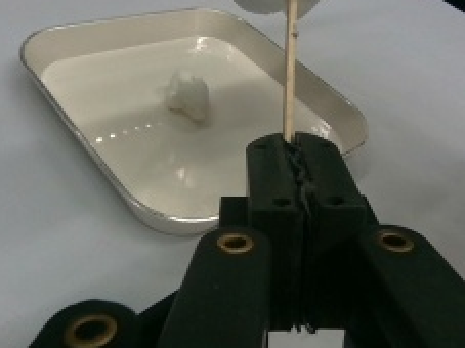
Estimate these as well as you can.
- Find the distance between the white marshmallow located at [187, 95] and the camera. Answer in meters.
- 0.240 meters
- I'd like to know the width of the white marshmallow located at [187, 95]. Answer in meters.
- 0.025 meters
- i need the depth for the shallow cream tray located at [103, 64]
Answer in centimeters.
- 25.7 centimeters
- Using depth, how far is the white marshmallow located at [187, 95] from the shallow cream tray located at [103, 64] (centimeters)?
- 5.8 centimeters
